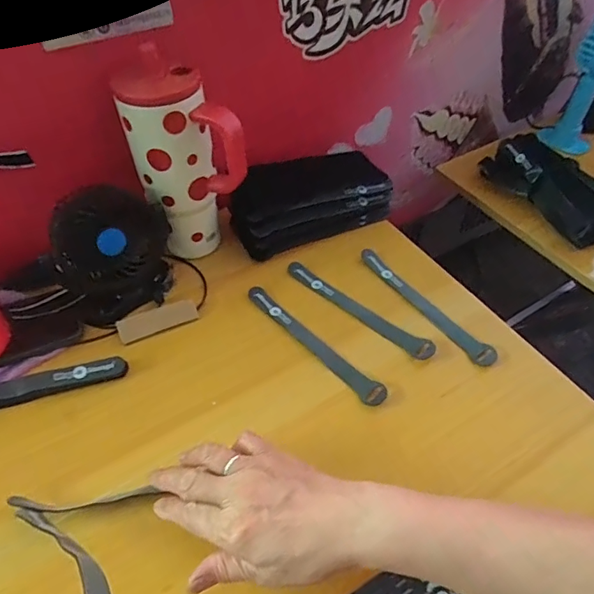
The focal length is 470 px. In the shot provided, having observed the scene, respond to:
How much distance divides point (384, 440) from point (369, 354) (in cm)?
8.9

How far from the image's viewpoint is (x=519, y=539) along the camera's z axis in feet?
0.932

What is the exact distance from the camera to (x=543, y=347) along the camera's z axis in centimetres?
124.4

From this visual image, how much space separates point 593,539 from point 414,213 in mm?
845

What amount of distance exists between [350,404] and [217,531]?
0.190 m

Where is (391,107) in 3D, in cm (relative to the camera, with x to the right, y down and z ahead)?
(14.3, -28.7, 70.5)

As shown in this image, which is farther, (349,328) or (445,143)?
(445,143)

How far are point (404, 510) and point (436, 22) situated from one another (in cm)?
60.2

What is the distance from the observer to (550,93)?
32.46 inches

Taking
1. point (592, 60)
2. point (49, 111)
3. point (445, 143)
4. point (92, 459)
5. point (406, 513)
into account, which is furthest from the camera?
point (445, 143)

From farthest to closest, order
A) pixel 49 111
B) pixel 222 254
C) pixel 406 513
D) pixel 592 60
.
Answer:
pixel 592 60 → pixel 222 254 → pixel 49 111 → pixel 406 513

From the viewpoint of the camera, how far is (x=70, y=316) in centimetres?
51.2

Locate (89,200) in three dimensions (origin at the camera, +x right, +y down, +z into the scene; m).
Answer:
(-0.199, -0.093, 0.446)

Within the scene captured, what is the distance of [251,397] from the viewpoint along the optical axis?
0.460 meters

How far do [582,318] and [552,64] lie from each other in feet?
1.911

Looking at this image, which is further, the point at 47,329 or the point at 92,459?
the point at 47,329

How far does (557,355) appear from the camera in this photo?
121.6cm

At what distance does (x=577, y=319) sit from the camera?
3.622 feet

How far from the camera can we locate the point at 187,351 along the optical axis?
49.4cm

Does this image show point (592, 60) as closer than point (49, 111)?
No

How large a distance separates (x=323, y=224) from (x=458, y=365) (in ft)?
0.774

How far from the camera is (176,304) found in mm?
528

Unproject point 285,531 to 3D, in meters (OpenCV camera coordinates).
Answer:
(-0.007, 0.153, 0.306)
